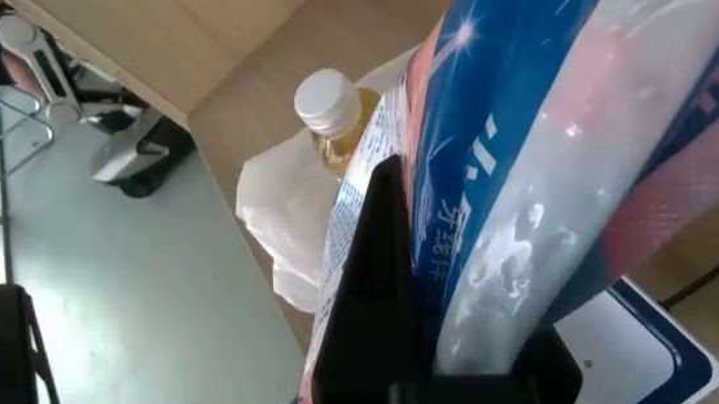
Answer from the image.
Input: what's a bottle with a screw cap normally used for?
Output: holding liquids
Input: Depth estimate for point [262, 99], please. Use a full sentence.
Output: As far as I can tell, point [262, 99] is 22.2 inches from the camera.
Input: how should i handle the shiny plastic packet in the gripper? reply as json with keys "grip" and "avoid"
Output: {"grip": "gentle but firm, so it doesn't slip", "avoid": "squeezing hard or snagging the thin plastic"}
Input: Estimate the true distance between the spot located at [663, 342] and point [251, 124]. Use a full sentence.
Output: The 3D distance between the spot located at [663, 342] and point [251, 124] comes to 18.8 inches.
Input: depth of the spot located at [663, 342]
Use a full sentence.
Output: The depth at the spot located at [663, 342] is 10.8 inches.
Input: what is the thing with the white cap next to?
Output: it's next to a crumpled white plastic bag.
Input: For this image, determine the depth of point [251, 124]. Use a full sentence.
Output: Point [251, 124] has a depth from the camera of 21.6 inches.
